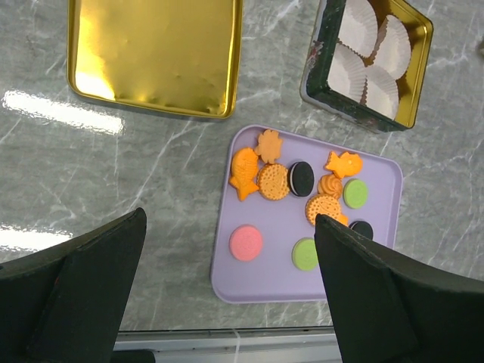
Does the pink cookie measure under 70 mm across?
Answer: Yes
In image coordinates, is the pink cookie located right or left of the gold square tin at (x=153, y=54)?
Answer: Right
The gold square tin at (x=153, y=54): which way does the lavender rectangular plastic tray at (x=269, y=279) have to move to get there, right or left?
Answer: Left
